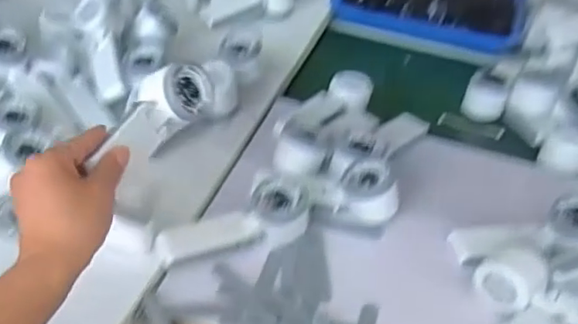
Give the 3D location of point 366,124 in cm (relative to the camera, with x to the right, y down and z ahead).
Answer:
(9.9, -4.8, 80.0)

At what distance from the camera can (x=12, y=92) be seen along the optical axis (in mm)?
695

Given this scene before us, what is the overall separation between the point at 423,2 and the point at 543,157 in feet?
1.163

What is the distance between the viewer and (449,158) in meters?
0.801

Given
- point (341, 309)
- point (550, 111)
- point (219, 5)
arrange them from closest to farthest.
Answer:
point (341, 309) < point (550, 111) < point (219, 5)

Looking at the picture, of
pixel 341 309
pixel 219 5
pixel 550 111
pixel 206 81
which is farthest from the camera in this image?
pixel 219 5

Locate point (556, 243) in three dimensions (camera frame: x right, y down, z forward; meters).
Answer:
(0.285, 0.089, 0.659)

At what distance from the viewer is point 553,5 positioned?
1.002 m

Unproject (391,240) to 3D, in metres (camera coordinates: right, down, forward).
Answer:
(0.129, 0.102, 0.765)

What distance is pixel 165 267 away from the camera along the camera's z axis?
1.906 feet

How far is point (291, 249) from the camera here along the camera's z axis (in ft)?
2.096

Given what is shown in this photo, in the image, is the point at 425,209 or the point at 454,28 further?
the point at 454,28

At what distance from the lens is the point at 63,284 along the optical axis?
38.9 cm

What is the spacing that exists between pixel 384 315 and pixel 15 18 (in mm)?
630

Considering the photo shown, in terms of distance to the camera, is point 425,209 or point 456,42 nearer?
point 425,209

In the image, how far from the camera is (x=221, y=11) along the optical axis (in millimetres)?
949

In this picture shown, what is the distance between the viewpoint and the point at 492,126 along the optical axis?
911 millimetres

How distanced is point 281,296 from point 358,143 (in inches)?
8.66

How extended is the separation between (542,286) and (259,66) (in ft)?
1.511

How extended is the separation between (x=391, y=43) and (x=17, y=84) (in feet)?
1.938

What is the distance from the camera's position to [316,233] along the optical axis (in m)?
0.659

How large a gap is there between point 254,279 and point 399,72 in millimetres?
534
